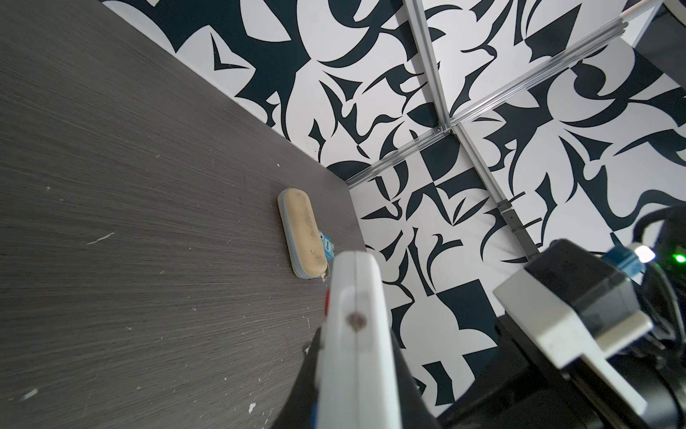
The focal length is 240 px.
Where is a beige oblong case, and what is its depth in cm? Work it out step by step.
Pixel: (304, 231)
Endpoints: (290, 188), (313, 278)
Size in the image = √((313 − 290)² + (278 − 188)²) = 93 px
True size ≈ 17.6 cm
Depth = focal length × true size ÷ size in the image = 240 × 17.6 ÷ 93 = 45.4 cm
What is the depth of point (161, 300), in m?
0.257
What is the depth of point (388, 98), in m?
0.703
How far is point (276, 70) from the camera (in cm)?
53.4
